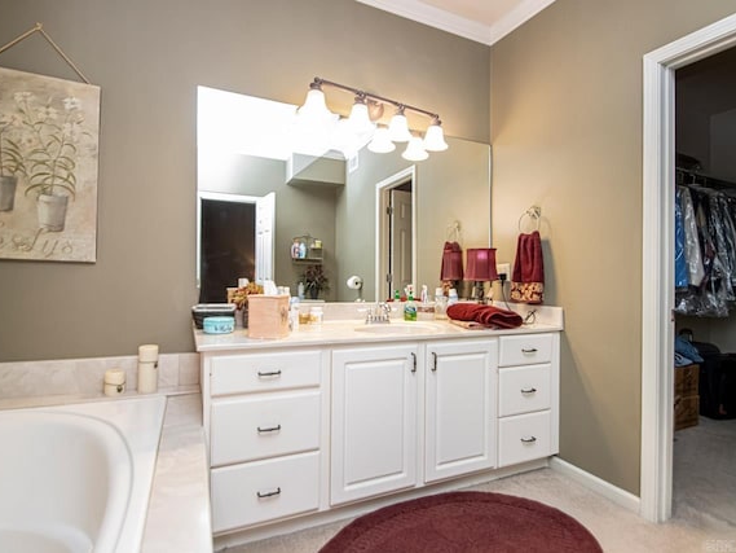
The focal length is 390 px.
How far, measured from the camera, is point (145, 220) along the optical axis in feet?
5.95

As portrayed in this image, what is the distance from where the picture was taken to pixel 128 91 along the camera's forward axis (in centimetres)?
178

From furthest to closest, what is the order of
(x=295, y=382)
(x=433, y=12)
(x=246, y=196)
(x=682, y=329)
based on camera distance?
1. (x=682, y=329)
2. (x=433, y=12)
3. (x=246, y=196)
4. (x=295, y=382)

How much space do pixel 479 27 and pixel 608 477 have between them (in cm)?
277

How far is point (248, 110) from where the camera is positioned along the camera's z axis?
2.03m

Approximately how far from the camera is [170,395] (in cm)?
177

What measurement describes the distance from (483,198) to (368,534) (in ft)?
6.83

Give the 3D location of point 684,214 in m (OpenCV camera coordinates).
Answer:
(2.15, -0.42, 2.76)

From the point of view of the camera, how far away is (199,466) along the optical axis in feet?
3.81

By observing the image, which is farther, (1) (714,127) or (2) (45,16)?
(1) (714,127)

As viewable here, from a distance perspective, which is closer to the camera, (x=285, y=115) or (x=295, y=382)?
(x=295, y=382)

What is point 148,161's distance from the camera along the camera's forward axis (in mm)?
1817

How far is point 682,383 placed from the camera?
2992mm

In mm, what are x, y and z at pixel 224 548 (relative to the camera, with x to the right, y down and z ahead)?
(-565, 1064, 1525)

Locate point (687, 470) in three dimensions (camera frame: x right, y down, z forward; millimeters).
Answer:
(1790, 1090, 2283)

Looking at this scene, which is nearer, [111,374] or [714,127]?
[111,374]

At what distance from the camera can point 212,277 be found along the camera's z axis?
1947 millimetres

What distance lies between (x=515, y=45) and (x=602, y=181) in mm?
1154

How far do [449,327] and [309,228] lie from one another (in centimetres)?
95

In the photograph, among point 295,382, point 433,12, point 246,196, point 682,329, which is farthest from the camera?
point 682,329

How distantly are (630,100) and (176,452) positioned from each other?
2.43m

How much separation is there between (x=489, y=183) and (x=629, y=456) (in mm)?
1748

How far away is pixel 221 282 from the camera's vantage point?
1.97m
